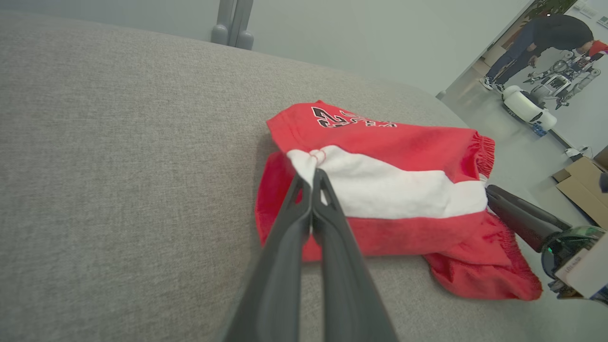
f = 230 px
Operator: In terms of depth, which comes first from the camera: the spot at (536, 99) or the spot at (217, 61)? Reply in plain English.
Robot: Going with the spot at (217, 61).
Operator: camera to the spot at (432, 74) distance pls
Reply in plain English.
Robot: Depth: 0.982 m.
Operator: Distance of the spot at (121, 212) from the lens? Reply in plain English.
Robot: Close to 0.120 m.
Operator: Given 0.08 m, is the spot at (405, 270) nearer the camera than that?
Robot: nope
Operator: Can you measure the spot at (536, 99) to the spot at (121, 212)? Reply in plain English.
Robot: Estimated: 3.993 m.
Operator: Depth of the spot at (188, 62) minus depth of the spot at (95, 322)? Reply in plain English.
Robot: Roughly 0.135 m farther from the camera.
